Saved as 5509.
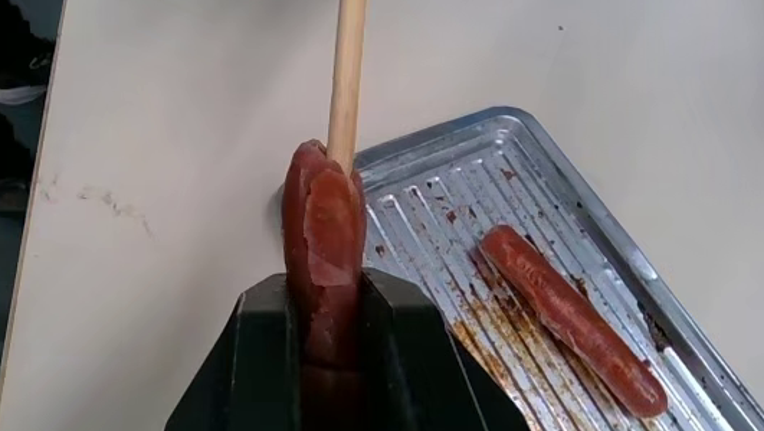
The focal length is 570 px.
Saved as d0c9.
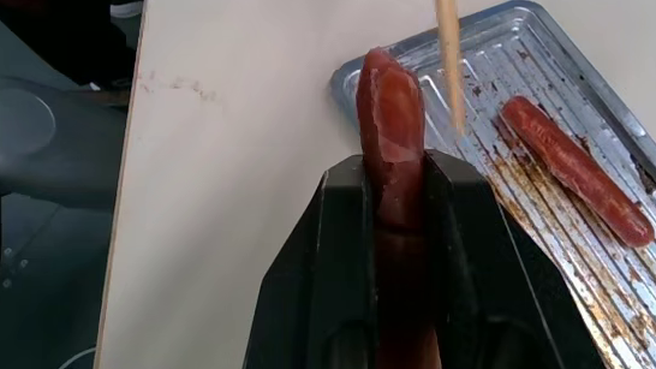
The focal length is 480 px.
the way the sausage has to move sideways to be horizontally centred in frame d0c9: left.
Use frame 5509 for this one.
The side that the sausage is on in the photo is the right.
